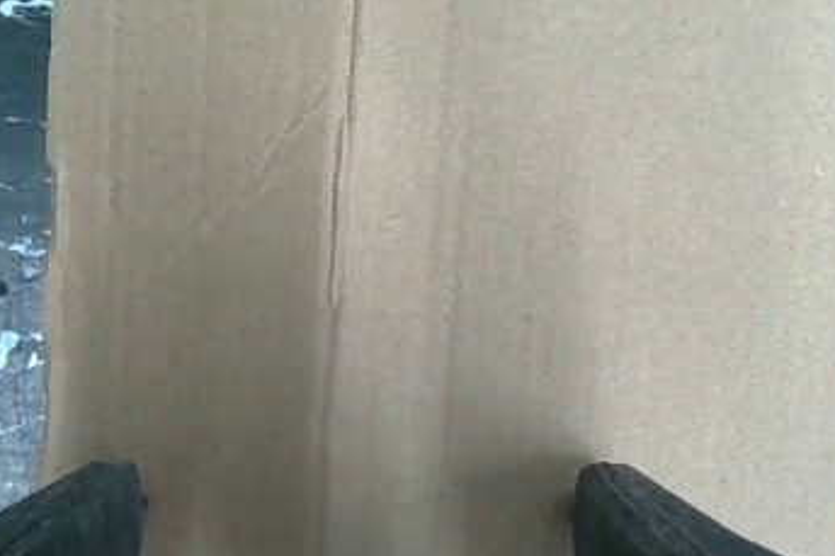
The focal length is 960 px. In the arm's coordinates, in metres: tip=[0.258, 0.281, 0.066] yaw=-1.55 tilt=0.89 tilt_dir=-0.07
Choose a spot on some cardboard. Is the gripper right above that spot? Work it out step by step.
Cardboard: at (474, 100)
Where the gripper would land: (350, 482)
Gap right in the picture ~ 0.019 m
Gap up in the picture ~ 0.060 m
Picture right, in the arm's axes = (cos(yaw), sin(yaw)) = (cos(-1.55), sin(-1.55)) = (0.021, -1.000)
Picture up, in the arm's axes = (-sin(yaw), cos(yaw)) = (1.000, 0.021)
Move = gap right * picture right + gap up * picture up = 0.019 * (0.021, -1.000) + 0.060 * (1.000, 0.021) = (0.060, -0.018) m
Target = tip + move = (0.258, 0.281) + (0.060, -0.018) = (0.318, 0.263) m
Length of the move = sqrt(0.060**2 + (-0.018)**2) = 0.063 m
Lined up (within 0.02 m)? 0.063 >= 0.02, so no
